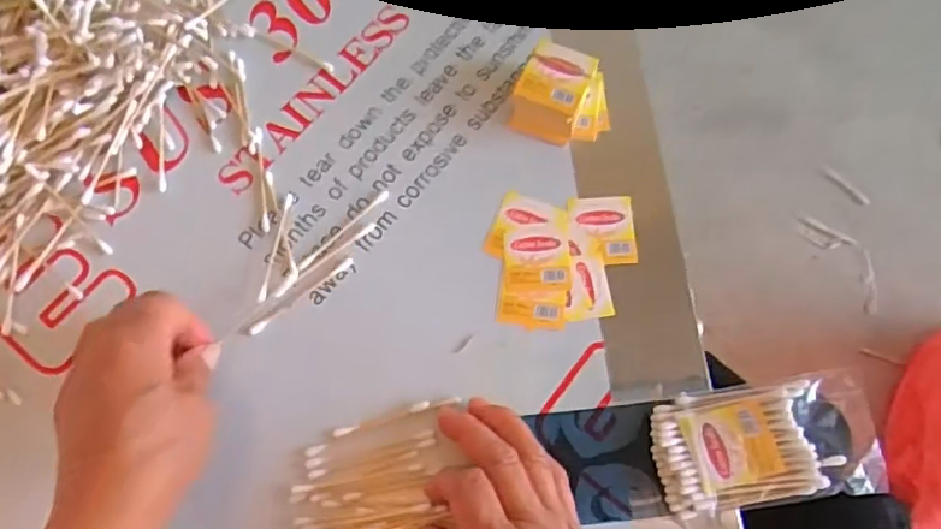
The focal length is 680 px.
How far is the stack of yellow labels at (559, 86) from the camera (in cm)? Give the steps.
Edges: (557, 44), (557, 144)
Actual size ≈ 6.3 cm
Size in the image = 144 − 44 = 100 px
Depth = focal length × actual size ÷ size in the image = 680 × 6.3 ÷ 100 = 42.8 cm
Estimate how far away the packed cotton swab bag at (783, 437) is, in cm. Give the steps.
Edges: (653, 460), (874, 427)
Actual size ≈ 12.1 cm
Size in the image = √((874 − 653)² + (460 − 427)²) = 223 px
Depth = focal length × actual size ÷ size in the image = 680 × 12.1 ÷ 223 = 36.9 cm
